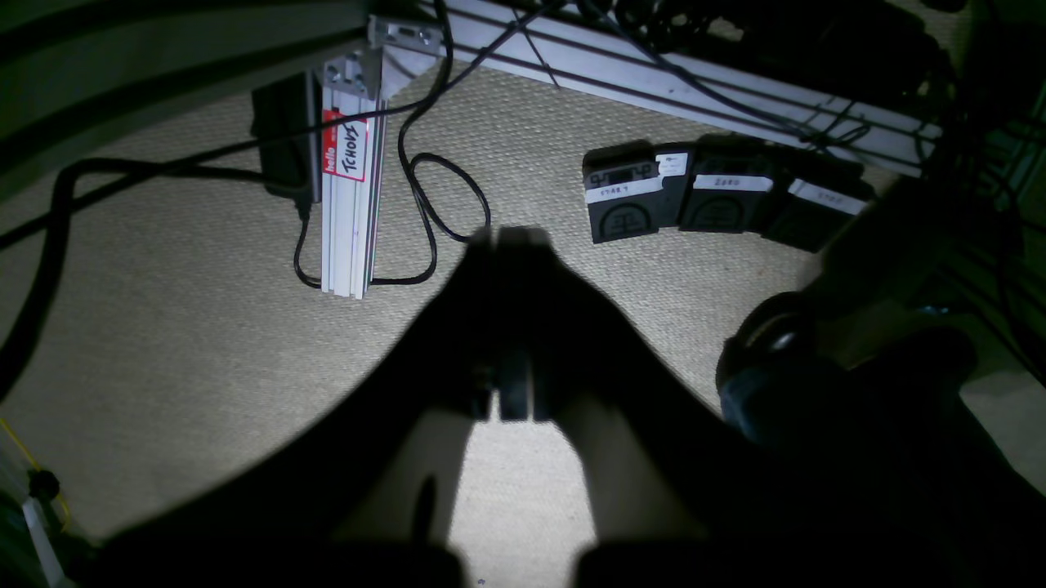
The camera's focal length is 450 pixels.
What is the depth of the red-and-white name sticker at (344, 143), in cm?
54.0
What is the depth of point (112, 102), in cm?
20.5
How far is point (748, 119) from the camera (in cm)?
49.6
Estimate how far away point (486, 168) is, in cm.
60.1
